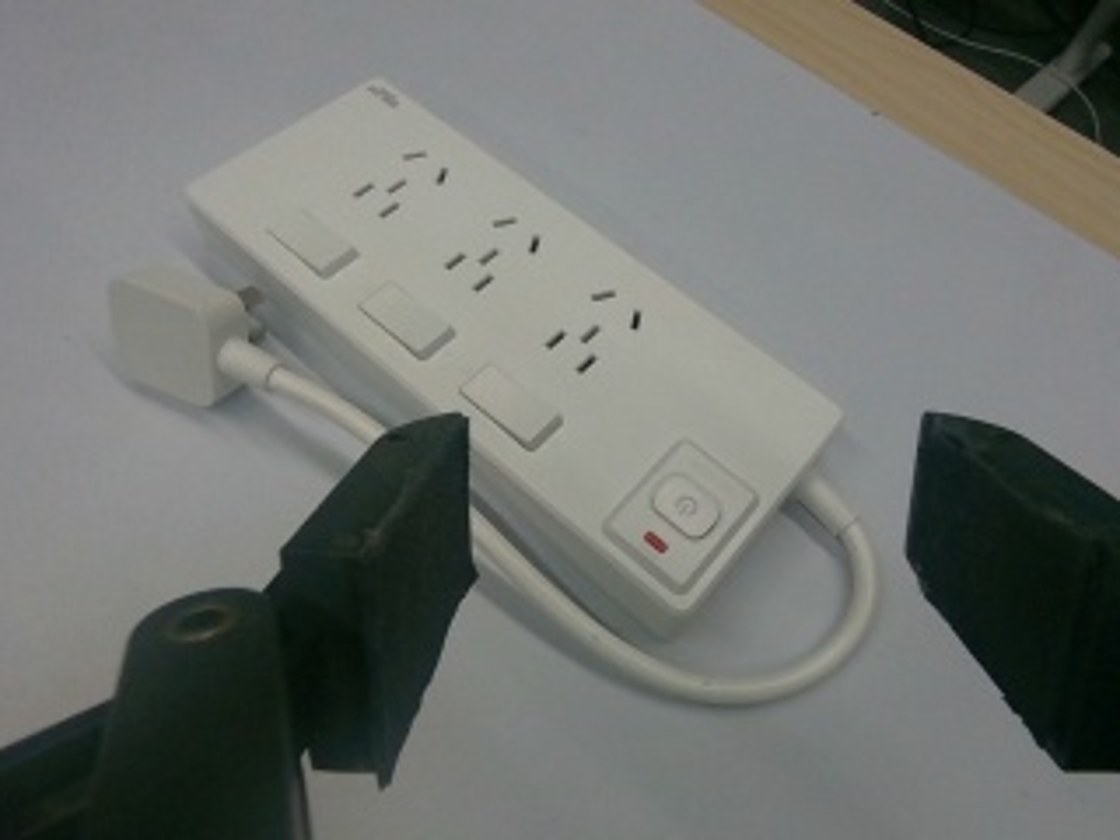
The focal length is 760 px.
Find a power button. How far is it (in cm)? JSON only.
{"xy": [687, 505], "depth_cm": 21.1}
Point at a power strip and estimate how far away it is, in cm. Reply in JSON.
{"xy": [652, 432], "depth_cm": 22.3}
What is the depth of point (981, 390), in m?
0.273
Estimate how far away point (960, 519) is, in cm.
8.9
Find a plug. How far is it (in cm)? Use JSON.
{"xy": [176, 316], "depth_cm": 21.6}
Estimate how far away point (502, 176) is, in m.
0.268
